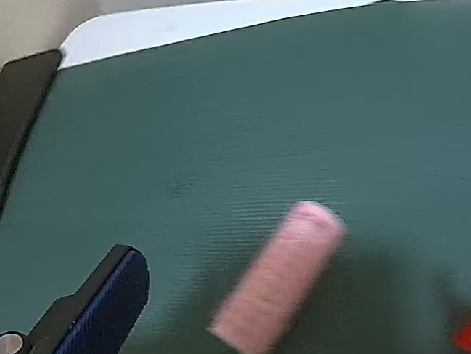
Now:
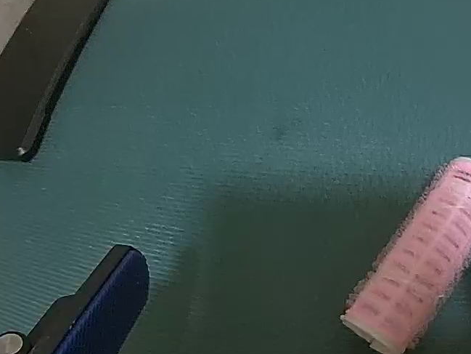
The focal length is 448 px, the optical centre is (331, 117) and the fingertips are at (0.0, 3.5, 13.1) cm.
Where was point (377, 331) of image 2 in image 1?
[233, 339]
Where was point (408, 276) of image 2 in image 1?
[258, 298]
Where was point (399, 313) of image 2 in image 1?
[250, 325]
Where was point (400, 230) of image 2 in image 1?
[253, 262]
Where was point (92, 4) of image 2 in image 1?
[37, 91]
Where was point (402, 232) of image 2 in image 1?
[254, 263]
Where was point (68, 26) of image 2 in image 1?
[19, 110]
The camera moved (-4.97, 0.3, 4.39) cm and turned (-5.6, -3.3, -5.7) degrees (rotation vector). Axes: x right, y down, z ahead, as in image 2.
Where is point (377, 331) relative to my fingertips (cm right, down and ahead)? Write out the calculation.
In image 1: (233, 339)
Lens distortion: too large to triangulate
Estimated depth ~ 12.3 cm
Right of the camera ~ 1.4 cm
Down from the camera ~ 6.4 cm
Offset = (right, down, depth) - fingertips = (1.4, 6.4, 12.3) - (0.0, 3.5, 13.1) = (1.4, 2.9, -0.8) cm
Is that point where the fingertips would close? no
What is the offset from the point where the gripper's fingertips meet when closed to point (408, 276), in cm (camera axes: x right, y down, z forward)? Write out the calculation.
In image 1: (258, 298)
Lens distortion: too large to triangulate
Estimated depth ~ 13.1 cm
Right of the camera ~ 2.4 cm
Down from the camera ~ 4.9 cm
Offset = (right, down, depth) - fingertips = (2.4, 4.9, 13.1) - (0.0, 3.5, 13.1) = (2.4, 1.4, 0.0) cm
Is that point where the fingertips would close? maybe
